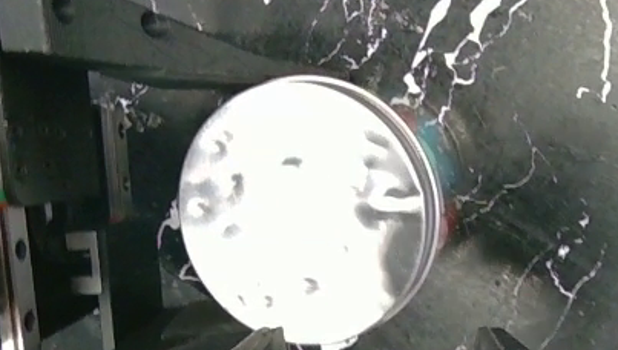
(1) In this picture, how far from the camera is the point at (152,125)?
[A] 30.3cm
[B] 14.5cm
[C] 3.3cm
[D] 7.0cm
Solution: [A] 30.3cm
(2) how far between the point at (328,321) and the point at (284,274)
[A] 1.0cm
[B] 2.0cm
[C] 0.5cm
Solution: [B] 2.0cm
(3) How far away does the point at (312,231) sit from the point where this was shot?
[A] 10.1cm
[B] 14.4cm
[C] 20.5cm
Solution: [C] 20.5cm
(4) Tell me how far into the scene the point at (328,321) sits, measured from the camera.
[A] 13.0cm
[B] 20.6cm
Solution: [B] 20.6cm
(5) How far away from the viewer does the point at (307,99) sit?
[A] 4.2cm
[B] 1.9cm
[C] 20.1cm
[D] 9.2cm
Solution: [C] 20.1cm
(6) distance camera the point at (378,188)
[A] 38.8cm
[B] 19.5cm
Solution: [B] 19.5cm
